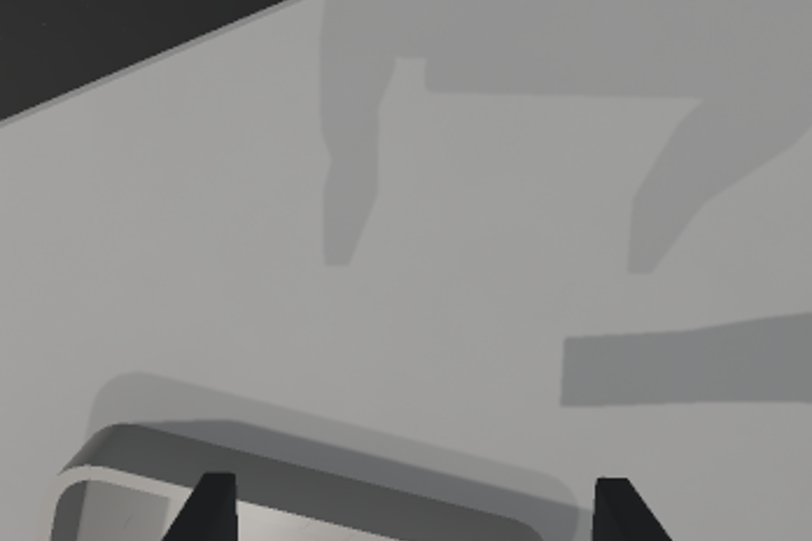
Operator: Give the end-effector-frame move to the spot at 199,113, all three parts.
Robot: That's 59 mm left, 81 mm up and 73 mm forward.
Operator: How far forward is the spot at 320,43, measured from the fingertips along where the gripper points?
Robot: That'd be 73 mm.
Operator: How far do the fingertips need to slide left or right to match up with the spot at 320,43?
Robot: Something like 25 mm left.
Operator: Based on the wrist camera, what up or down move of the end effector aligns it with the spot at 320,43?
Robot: Approximately 100 mm up.
